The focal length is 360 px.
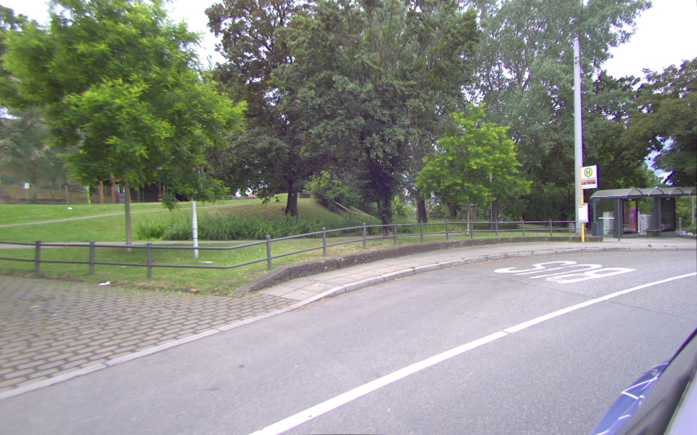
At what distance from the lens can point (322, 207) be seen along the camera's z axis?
33571mm

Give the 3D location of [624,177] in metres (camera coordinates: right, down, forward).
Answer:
(27.56, -3.42, 35.37)

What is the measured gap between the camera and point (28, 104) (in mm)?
10284

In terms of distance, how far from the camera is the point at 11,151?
85.4ft

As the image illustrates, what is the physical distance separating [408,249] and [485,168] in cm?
934

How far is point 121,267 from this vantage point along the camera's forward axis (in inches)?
326

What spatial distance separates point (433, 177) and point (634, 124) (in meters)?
14.3

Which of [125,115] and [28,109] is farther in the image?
[28,109]

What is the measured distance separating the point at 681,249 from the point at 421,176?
11644mm

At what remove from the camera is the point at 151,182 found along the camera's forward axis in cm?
1346

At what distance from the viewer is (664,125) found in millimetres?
21892

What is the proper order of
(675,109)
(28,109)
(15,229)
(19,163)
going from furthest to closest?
(19,163) → (675,109) → (15,229) → (28,109)

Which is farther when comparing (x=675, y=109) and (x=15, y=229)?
(x=675, y=109)

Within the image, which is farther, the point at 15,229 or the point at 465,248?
the point at 15,229

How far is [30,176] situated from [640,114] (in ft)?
147

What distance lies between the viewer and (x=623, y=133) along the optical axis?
2587 centimetres

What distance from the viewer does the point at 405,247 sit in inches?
434

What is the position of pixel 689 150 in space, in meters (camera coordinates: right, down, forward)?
(20.17, -3.53, 21.05)

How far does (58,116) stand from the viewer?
934cm

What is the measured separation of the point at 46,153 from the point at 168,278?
28288 mm

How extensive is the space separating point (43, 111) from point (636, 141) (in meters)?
35.2

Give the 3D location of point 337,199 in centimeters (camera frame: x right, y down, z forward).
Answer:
(-67, -138, 3600)

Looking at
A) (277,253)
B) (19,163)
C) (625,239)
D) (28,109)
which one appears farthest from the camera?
(19,163)
